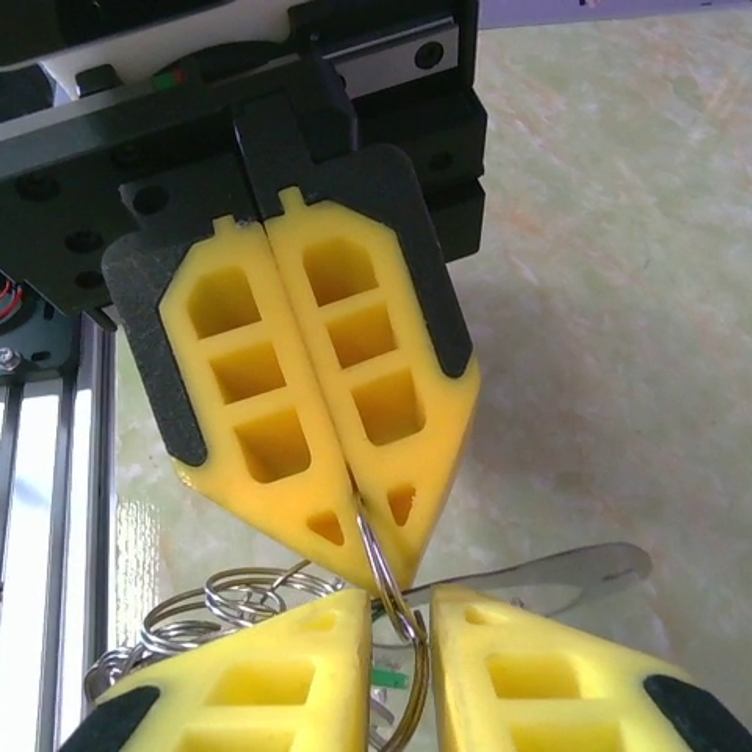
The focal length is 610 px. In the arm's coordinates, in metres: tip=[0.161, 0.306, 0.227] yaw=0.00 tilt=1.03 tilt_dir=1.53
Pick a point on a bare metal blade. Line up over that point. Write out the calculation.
Bare metal blade: at (558, 572)
Where the gripper would land: (372, 730)
Error right in the image ≈ 0.094 m
Error up in the image ≈ 0.069 m
Image right, in the arm's axes = (cos(yaw), sin(yaw)) = (cos(0.00), sin(0.00)) = (1.000, 0.000)
Image up, in the arm's axes = (-sin(yaw), cos(yaw)) = (0.000, 1.000)
Move = error right × image right + error up × image up = 0.094 × (1.000, 0.000) + 0.069 × (0.000, 1.000) = (0.094, 0.069) m
New position = tip + move = (0.161, 0.306) + (0.094, 0.069) = (0.255, 0.375) m
Length of the move = √(0.094² + 0.069²) = 0.117 m
Lined up to begin with (within 0.02 m)? 0.117 ≥ 0.02, so no
